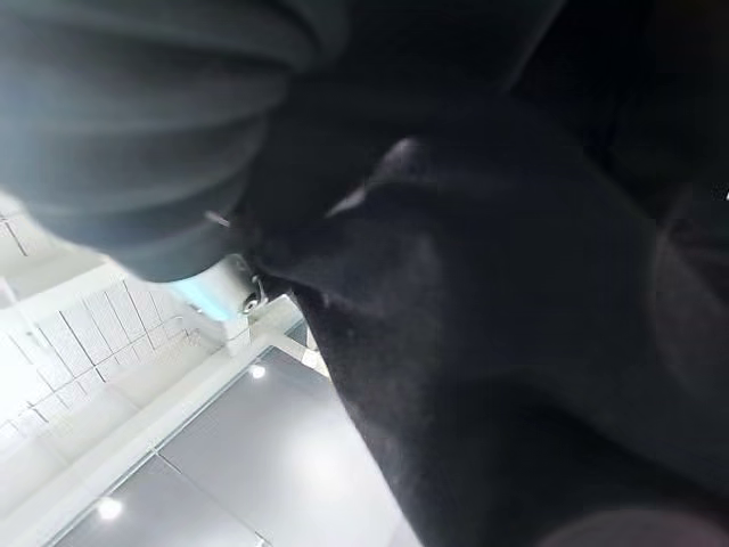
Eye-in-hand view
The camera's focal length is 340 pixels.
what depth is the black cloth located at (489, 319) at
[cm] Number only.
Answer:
6.3
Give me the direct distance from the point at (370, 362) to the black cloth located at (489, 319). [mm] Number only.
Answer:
27
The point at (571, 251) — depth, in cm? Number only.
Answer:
7.1
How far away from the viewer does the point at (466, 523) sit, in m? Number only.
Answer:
0.053
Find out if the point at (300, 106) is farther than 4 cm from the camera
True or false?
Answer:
True.
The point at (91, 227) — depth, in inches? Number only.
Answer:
2.5
